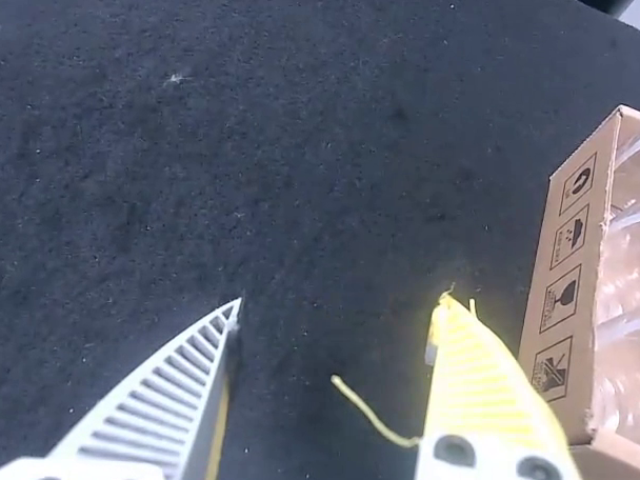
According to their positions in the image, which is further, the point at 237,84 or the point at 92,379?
the point at 237,84

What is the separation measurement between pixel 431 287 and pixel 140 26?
0.681 feet

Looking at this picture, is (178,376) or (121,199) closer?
(178,376)

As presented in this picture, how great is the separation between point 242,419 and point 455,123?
0.622 feet

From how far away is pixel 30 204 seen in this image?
0.652 feet

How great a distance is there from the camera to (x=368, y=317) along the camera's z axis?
20.4cm

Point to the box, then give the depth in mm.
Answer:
[572,295], 181 mm

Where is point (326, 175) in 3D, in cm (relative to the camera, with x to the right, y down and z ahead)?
(0.3, -3.2, 23.6)

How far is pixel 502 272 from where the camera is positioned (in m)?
0.23

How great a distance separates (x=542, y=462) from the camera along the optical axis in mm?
78

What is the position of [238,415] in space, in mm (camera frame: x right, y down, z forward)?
(-30, 64, 176)

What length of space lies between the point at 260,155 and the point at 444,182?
94 mm

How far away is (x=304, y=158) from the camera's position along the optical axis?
0.24 meters

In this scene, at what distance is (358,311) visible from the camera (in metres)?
0.20

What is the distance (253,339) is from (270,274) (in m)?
0.03

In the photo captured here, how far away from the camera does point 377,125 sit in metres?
0.26

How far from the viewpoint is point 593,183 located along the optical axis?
198 mm

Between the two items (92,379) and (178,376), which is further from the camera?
(92,379)
